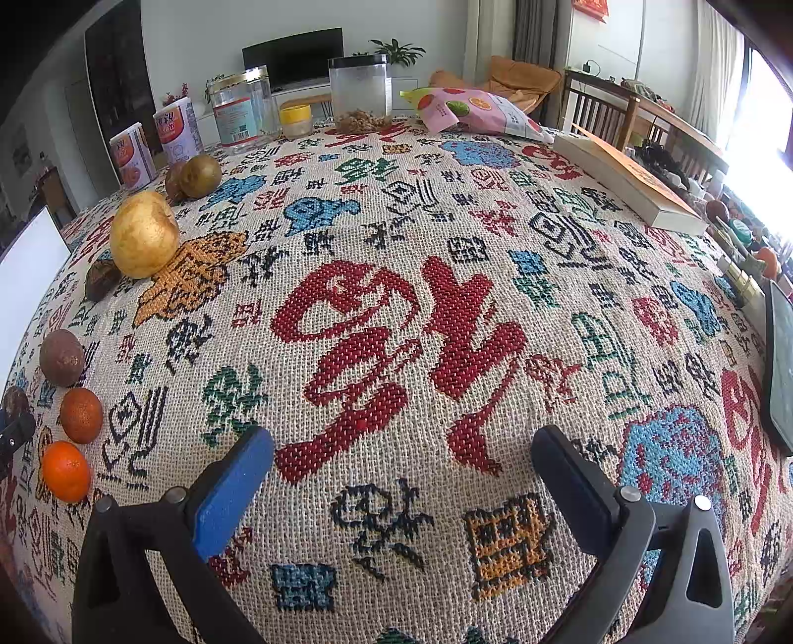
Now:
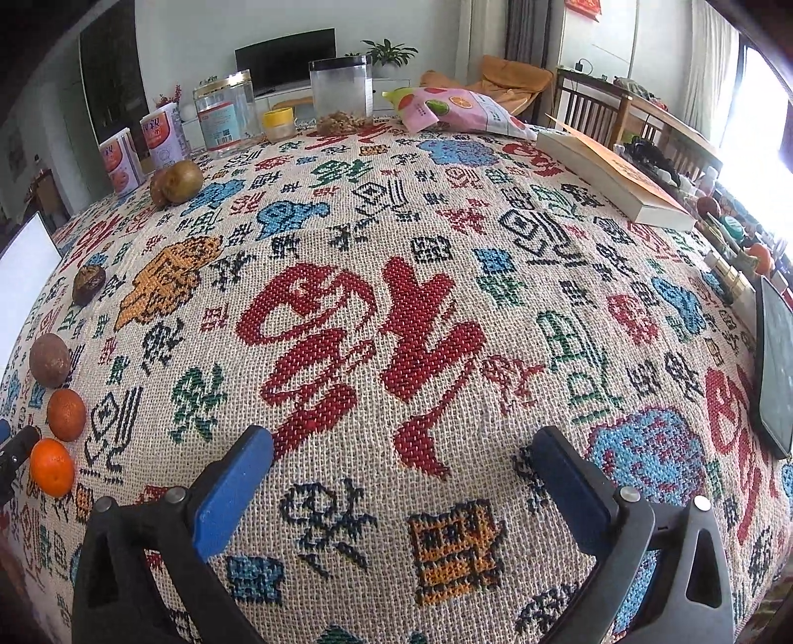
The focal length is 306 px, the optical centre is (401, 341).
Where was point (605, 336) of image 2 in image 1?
[632, 337]
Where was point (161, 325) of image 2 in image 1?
[186, 321]
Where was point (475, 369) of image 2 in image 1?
[519, 368]
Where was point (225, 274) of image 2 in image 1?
[255, 270]
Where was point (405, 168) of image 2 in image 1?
[431, 168]
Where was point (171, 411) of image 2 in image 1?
[203, 413]
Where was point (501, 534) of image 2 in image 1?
[551, 526]
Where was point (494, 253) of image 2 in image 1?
[527, 255]
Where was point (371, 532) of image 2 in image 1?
[428, 531]
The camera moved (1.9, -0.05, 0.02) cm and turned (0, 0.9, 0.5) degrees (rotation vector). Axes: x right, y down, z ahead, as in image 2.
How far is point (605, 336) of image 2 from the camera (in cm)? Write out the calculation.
In image 1: (632, 337)
Lens distortion: too large to triangulate
Estimated depth ≈ 14.2 cm
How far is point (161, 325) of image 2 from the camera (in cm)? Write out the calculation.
In image 1: (186, 321)
Lens distortion: too large to triangulate
Estimated depth ≈ 14.8 cm
